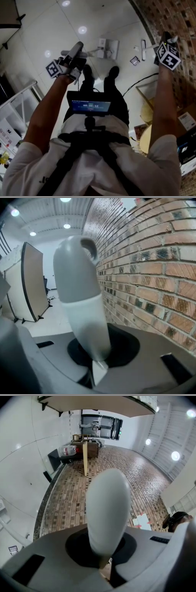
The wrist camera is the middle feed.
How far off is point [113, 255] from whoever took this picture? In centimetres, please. 39.0 cm
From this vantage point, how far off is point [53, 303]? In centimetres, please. 202.0 cm
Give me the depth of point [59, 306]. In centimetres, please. 174.6 cm
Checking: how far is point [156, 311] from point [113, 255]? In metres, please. 0.467 m
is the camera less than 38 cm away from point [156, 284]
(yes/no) Yes
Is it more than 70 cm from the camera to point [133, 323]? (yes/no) No
